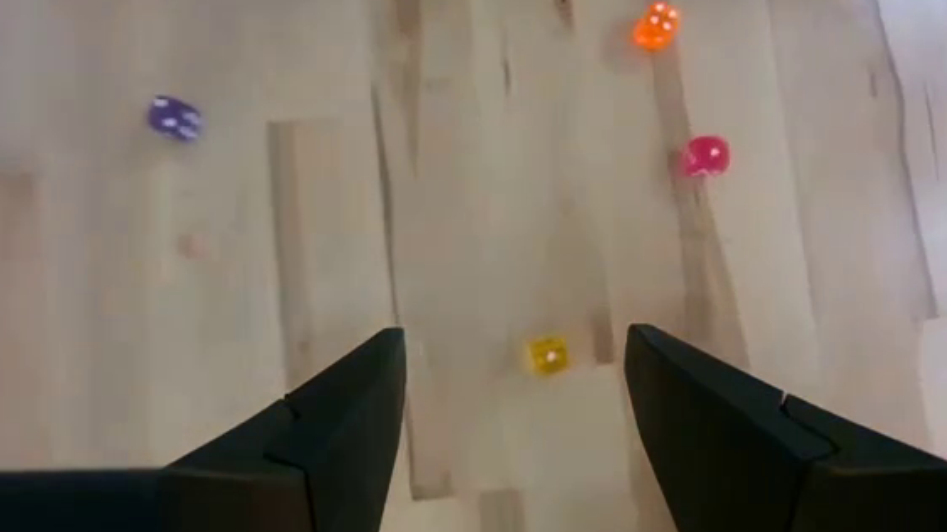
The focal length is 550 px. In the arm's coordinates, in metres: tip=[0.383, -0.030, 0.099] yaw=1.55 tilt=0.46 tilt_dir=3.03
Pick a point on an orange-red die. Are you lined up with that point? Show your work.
Orange-red die: pixel (656, 29)
Going straight down, the gripper lands at: (489, 339)
Gap right in the image ≈ 0.068 m
Gap up in the image ≈ 0.127 m
Image right, in the arm's axes = (cos(yaw), sin(yaw)) = (cos(1.55), sin(1.55)) = (0.021, 1.000)
Image up, in the arm's axes = (-sin(yaw), cos(yaw)) = (-1.000, 0.021)
Move = gap right · image right + gap up · image up = 0.068 · (0.021, 1.000) + 0.127 · (-1.000, 0.021) = (-0.126, 0.071) m
Target = tip + move = (0.383, -0.030) + (-0.126, 0.071) = (0.257, 0.041) m
Length of the move = √((-0.126)² + 0.071²) = 0.145 m
Lined up (within 0.02 m)? 0.145 ≥ 0.02, so no
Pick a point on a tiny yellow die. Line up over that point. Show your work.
Tiny yellow die: pixel (548, 351)
Going straight down, the gripper lands at: (489, 339)
Gap right in the image ≈ 0.023 m
Gap up in the image ≈ -0.005 m
Image right, in the arm's axes = (cos(yaw), sin(yaw)) = (cos(1.55), sin(1.55)) = (0.021, 1.000)
Image up, in the arm's axes = (-sin(yaw), cos(yaw)) = (-1.000, 0.021)
Move = gap right · image right + gap up · image up = 0.023 · (0.021, 1.000) + (-0.005) · (-1.000, 0.021) = (0.005, 0.023) m
Target = tip + move = (0.383, -0.030) + (0.005, 0.023) = (0.388, -0.007) m
Length of the move = √(0.005² + 0.023²) = 0.024 m
Lined up before the move (within 0.02 m)? 0.024 ≥ 0.02, so no
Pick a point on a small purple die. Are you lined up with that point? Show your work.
Small purple die: pixel (172, 115)
Going straight down, the gripper lands at: (489, 339)
Gap right in the image ≈ -0.121 m
Gap up in the image ≈ 0.083 m
Image right, in the arm's axes = (cos(yaw), sin(yaw)) = (cos(1.55), sin(1.55)) = (0.021, 1.000)
Image up, in the arm's axes = (-sin(yaw), cos(yaw)) = (-1.000, 0.021)
Move = gap right · image right + gap up · image up = -0.121 · (0.021, 1.000) + 0.083 · (-1.000, 0.021) = (-0.086, -0.119) m
Target = tip + move = (0.383, -0.030) + (-0.086, -0.119) = (0.297, -0.149) m
Length of the move = √((-0.086)² + (-0.119)²) = 0.147 m
Lined up (within 0.02 m)? 0.147 ≥ 0.02, so no
